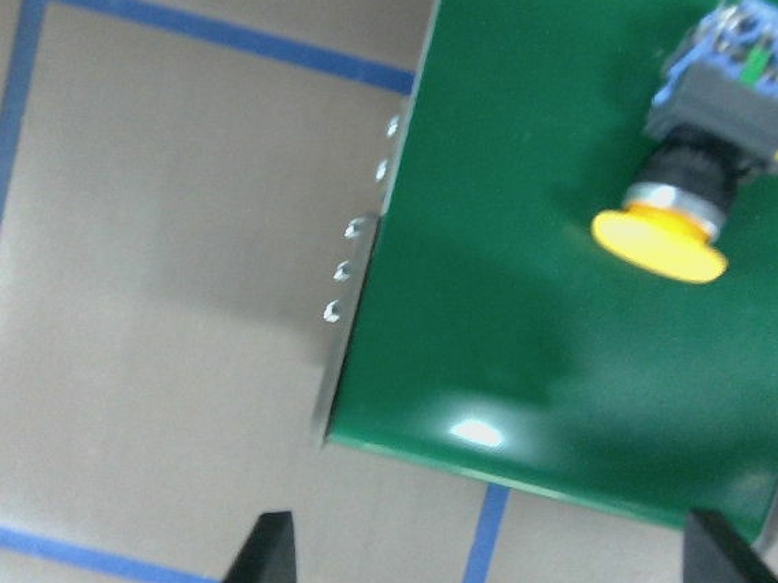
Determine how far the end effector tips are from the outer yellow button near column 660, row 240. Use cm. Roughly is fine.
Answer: Estimated at 10 centimeters.
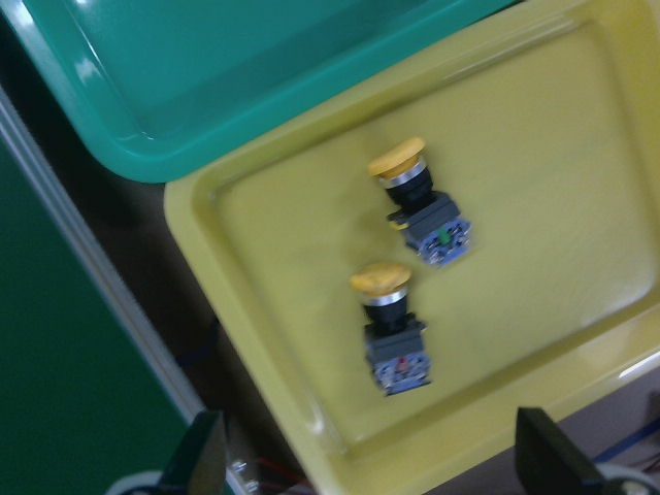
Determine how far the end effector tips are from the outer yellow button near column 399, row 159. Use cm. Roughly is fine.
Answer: Estimated at 16 centimeters.
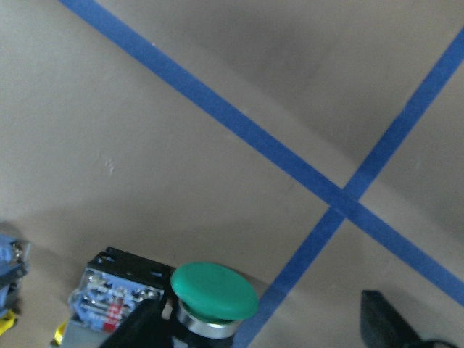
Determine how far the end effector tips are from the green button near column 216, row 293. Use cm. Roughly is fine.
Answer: Estimated at 4 centimeters.
